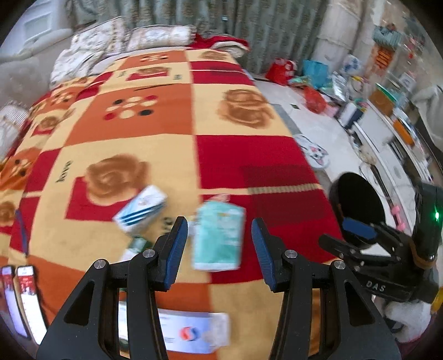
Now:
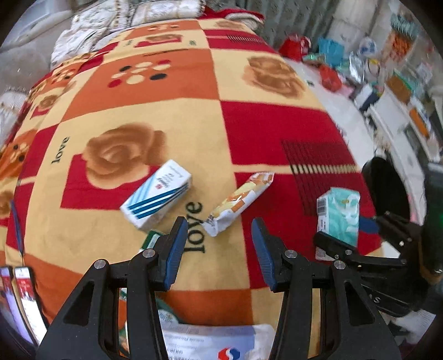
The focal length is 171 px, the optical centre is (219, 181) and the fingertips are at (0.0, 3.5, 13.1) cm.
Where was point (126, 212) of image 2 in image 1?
[118, 221]
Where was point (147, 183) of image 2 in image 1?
[133, 201]
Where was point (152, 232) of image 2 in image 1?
[136, 237]
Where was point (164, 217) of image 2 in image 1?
[146, 226]
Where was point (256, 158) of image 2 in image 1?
[220, 182]
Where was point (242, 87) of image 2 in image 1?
[214, 121]
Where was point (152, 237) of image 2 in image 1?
[136, 241]
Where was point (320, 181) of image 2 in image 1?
[277, 200]
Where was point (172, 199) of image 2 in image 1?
[152, 213]
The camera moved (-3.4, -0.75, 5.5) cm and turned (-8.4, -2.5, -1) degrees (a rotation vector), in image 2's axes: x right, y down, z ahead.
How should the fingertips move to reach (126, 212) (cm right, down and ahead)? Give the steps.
In image 1: (118, 221)
Lens distortion: too large to triangulate
Estimated depth: about 13.3 cm
Right of the camera: about -8.1 cm
Down from the camera: about 2.7 cm
From the fingertips = (right, down, depth) - fingertips = (-8.1, 2.7, 13.3) - (0.0, 3.5, 13.1) = (-8.1, -0.8, 0.2) cm
Between the fingers? no
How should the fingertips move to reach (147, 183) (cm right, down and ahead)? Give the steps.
In image 1: (133, 201)
Lens distortion: small
With the camera's turn undone = (133, 201) rotated by (8.4, 2.5, 1) degrees = (143, 174)
Parallax in y = 174 - 183 = -9 px, too small to triangulate
Estimated depth: about 14.9 cm
Right of the camera: about -6.6 cm
Down from the camera: about 0.2 cm
From the fingertips = (right, down, depth) - fingertips = (-6.6, 0.2, 14.9) - (0.0, 3.5, 13.1) = (-6.6, -3.3, 1.8) cm
Between the fingers? no
